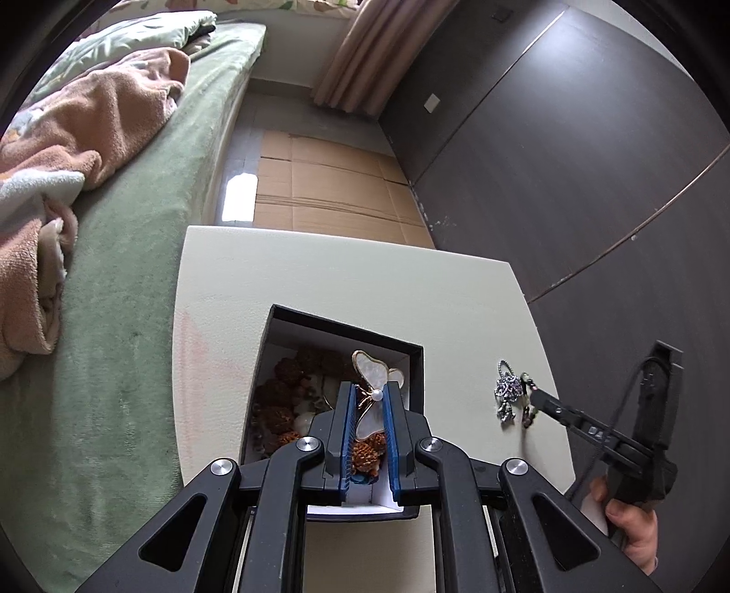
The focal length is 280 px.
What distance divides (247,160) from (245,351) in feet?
3.11

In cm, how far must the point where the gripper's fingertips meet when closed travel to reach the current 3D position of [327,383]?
5.5

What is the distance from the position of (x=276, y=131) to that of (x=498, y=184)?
0.93 meters

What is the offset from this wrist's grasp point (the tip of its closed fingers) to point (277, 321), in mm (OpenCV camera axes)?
(-50, -32, 22)

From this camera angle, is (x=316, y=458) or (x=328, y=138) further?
(x=328, y=138)

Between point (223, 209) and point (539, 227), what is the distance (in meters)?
0.91

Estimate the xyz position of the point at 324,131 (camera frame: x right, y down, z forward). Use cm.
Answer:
(-20.4, -87.8, 111.1)

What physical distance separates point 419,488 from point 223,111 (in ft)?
1.85

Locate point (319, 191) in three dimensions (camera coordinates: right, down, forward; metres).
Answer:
(-0.168, -0.441, 0.912)

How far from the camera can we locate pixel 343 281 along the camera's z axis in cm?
24.7

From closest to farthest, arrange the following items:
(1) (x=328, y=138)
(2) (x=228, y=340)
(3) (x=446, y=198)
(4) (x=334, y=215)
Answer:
1. (2) (x=228, y=340)
2. (4) (x=334, y=215)
3. (3) (x=446, y=198)
4. (1) (x=328, y=138)

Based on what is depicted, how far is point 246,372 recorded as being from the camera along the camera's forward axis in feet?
0.58

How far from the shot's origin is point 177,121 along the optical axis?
242 mm

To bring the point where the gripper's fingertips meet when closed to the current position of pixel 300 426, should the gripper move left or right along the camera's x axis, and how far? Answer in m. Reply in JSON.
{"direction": "left", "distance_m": 0.039}

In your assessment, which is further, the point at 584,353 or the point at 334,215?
the point at 334,215

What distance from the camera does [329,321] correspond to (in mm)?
160

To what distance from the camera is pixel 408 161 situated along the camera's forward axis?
1.17 meters

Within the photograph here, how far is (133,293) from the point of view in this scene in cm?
15.8

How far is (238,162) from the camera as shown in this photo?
81.9cm

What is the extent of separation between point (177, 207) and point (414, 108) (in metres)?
1.34

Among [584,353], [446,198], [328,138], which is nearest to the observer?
[584,353]

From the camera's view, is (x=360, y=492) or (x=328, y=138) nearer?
(x=360, y=492)

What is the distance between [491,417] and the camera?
0.26 metres

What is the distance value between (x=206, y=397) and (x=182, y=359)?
0.102 feet

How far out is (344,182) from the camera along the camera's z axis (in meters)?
0.99

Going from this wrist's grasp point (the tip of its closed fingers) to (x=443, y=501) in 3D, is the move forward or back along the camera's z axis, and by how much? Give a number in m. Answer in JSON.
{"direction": "back", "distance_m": 0.079}

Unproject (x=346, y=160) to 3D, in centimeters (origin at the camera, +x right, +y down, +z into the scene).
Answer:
(-8.9, -67.1, 106.9)
